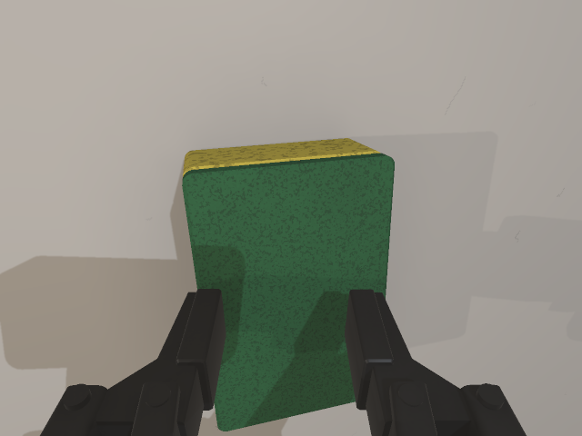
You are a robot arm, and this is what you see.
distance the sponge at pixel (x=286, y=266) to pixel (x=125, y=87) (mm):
70
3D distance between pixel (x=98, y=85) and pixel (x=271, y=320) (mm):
85
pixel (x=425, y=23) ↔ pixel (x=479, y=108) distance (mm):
38
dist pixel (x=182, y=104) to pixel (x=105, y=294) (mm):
71
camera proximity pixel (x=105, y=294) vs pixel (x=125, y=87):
pixel (x=125, y=87)
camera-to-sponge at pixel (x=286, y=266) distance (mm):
108
